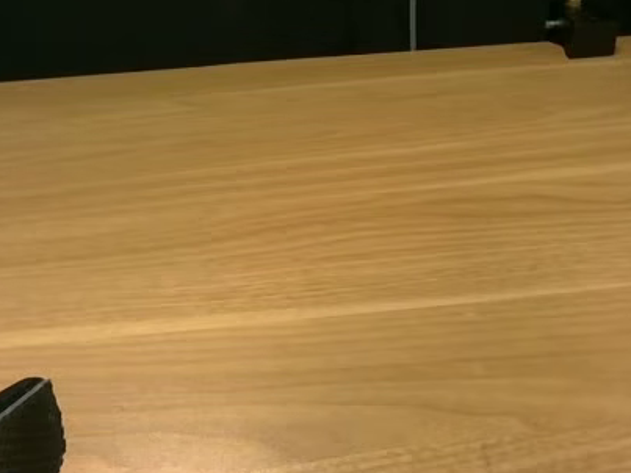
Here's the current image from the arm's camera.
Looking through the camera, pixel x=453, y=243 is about 350 mm away.
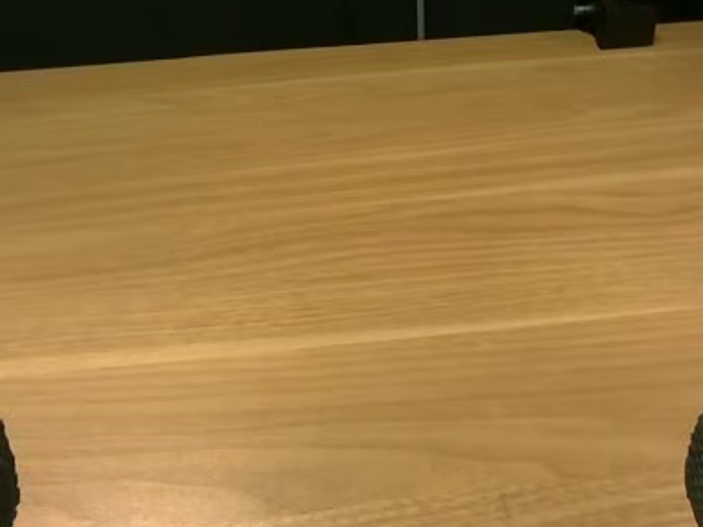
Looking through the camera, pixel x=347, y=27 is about 674 mm away.
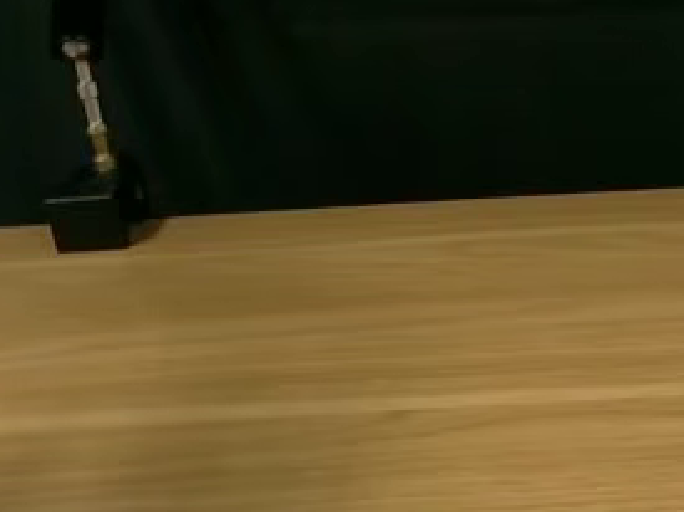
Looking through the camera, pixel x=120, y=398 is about 447 mm away.
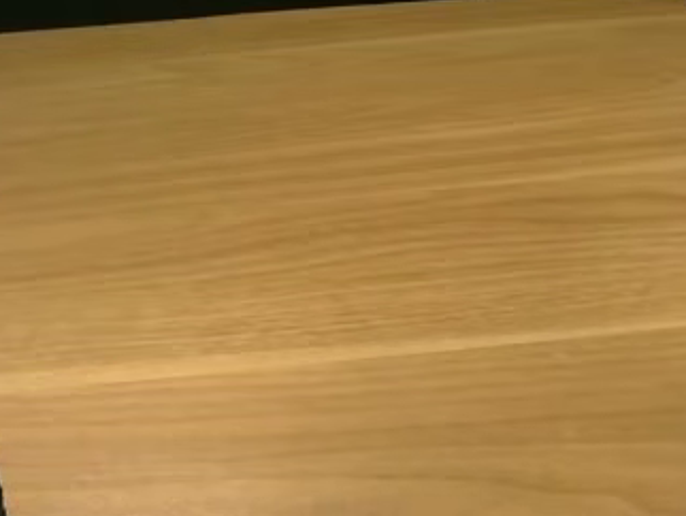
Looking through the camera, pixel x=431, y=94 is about 471 mm away.
